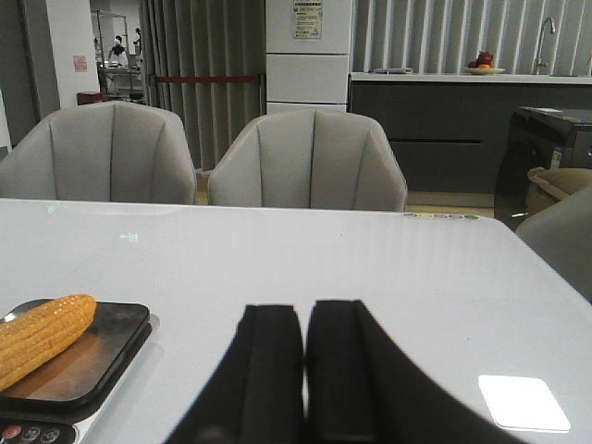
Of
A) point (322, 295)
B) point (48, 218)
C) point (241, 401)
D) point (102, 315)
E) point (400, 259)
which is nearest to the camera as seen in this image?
point (241, 401)

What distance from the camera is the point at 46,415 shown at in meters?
0.337

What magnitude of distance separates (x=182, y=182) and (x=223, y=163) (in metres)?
0.109

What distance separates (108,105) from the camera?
4.000 feet

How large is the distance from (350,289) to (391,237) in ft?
0.673

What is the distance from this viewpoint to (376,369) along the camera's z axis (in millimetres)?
88

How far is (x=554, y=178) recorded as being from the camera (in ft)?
4.950

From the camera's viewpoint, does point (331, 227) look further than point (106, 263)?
Yes

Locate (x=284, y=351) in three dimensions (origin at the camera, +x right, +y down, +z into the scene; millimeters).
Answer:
(-2, 30, 99)

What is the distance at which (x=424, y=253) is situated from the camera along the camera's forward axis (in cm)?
69.1

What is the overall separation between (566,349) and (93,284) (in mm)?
549

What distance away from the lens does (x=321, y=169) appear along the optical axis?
1.168 m

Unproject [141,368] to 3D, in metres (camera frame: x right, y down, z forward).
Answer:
(-0.140, 0.146, 0.425)

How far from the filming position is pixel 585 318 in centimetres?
52.4

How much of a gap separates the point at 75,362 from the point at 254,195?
0.800 m

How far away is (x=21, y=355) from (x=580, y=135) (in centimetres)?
173.7

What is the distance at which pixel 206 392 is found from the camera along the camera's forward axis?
8.4 centimetres

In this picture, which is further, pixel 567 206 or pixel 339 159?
pixel 339 159

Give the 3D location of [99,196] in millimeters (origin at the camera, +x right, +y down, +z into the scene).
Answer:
(-511, -39, 1208)

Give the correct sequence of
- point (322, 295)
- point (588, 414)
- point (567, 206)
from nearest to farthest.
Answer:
point (588, 414)
point (322, 295)
point (567, 206)

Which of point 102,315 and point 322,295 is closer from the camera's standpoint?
point 102,315

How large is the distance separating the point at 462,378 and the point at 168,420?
0.261 metres

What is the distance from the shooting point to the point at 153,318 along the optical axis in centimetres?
50.0
